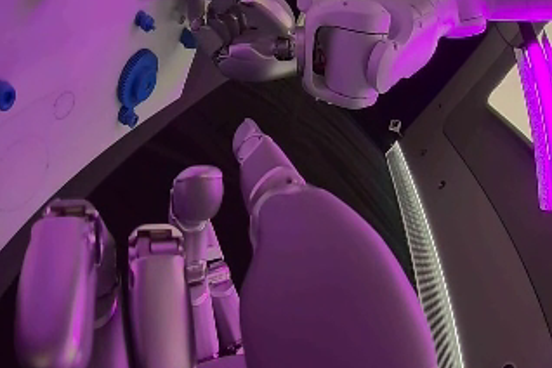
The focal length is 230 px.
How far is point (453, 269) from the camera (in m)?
1.270
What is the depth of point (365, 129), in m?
2.490
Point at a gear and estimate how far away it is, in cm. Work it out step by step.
Pixel: (139, 73)
Edge pixels: (133, 106), (142, 51)
Span in the image = sqrt((142 - 133)^2 + (106 - 51)^2) = 56 px
Actual span ≈ 5.4 cm
Depth = focal length * actual span / span in the image = 230 * 5.4 / 56 = 22.2 cm
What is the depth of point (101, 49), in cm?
16.2
